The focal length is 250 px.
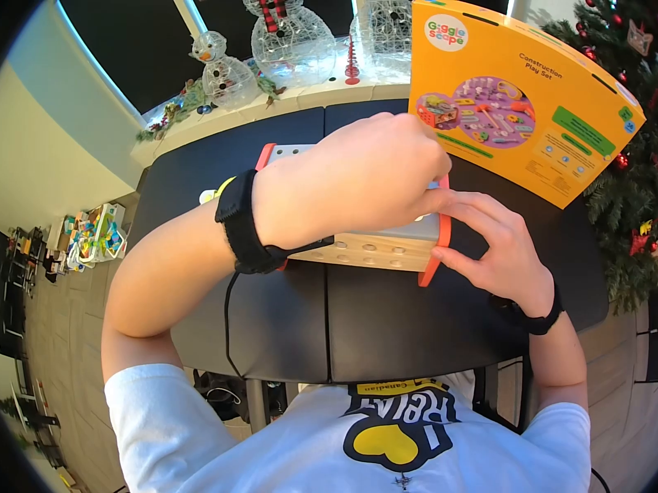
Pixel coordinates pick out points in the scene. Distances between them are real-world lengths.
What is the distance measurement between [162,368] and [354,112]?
67.6 cm

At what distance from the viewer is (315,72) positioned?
110.5cm

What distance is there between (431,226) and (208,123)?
5.063ft

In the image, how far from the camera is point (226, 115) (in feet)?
4.106

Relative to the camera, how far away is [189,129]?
136.2 cm

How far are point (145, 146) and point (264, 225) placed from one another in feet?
6.741

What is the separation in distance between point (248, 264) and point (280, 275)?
0.961 ft

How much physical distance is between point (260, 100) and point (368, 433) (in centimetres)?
149.2

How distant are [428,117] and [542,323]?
399 mm

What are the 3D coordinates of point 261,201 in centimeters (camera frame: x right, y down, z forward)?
(-4.1, -2.7, 14.7)

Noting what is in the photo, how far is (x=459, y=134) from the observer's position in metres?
0.399

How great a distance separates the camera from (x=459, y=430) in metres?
0.217

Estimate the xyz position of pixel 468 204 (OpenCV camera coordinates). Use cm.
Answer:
(13.7, -4.1, 22.0)

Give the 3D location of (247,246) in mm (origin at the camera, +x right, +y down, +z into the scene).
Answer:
(-49, 0, 147)

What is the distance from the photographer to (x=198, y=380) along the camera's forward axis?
735 millimetres

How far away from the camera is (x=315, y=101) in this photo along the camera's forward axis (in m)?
1.236

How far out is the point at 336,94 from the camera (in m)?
1.171

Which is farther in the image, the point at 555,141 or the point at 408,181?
the point at 555,141

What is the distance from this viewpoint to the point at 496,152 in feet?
1.253
